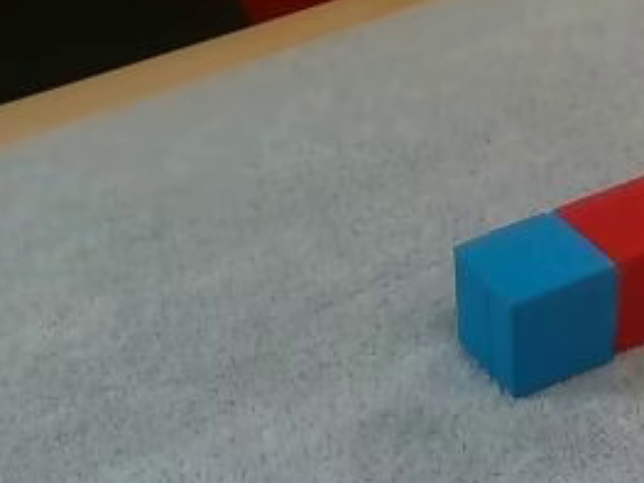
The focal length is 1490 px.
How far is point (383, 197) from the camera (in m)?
0.58
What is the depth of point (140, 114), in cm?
66.1
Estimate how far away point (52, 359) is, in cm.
53.0
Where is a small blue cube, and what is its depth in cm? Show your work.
Position in the image: (535, 285)
Endpoints: (459, 332), (615, 273)
Size in pixels = sqrt((615 - 459)**2 + (332 - 273)**2) = 167 px
Real size ~ 5.5 cm
Depth = focal length * real size / size in pixels = 1490 * 5.5 / 167 = 49.1 cm
